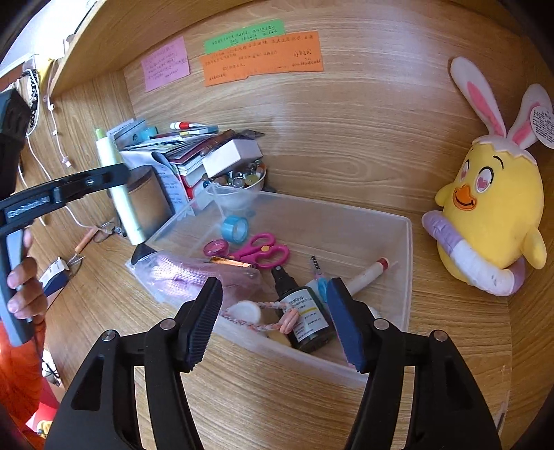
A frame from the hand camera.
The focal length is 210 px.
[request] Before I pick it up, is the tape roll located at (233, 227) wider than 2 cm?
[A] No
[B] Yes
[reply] [B]
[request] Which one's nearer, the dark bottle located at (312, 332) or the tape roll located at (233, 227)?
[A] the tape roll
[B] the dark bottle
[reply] [B]
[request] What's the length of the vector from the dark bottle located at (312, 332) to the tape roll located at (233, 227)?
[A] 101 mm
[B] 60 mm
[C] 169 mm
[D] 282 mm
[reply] [C]
